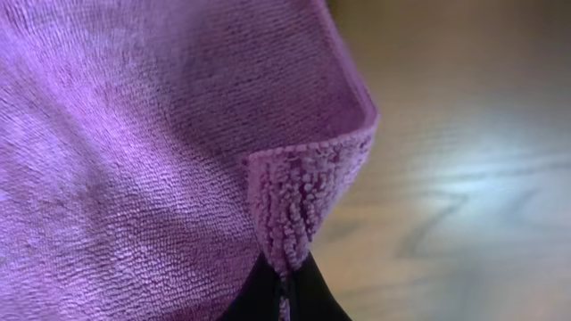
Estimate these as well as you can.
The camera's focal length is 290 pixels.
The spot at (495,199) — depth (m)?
Depth: 0.214 meters.

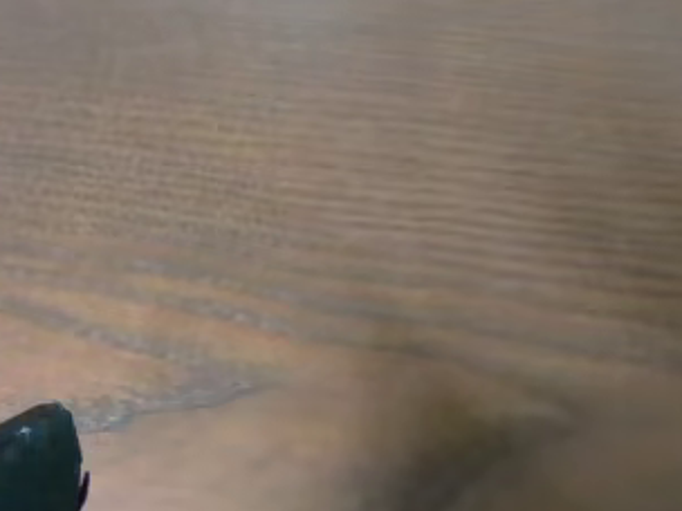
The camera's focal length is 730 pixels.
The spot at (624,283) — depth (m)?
Depth: 0.204 meters.

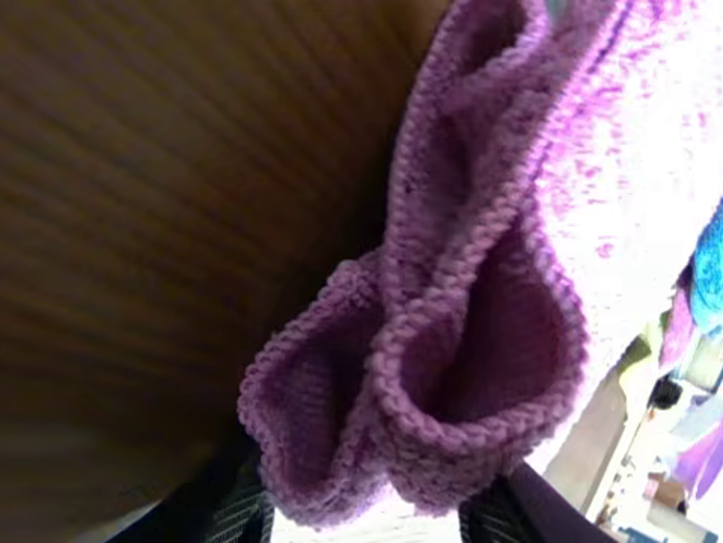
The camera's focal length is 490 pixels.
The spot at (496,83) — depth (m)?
Depth: 0.080 meters.

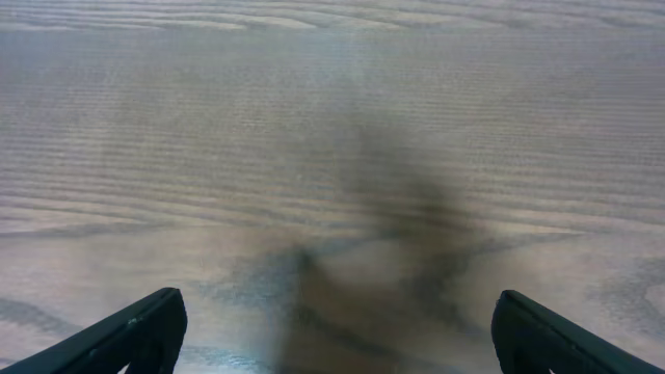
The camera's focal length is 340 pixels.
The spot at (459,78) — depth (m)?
Depth: 0.256 meters.

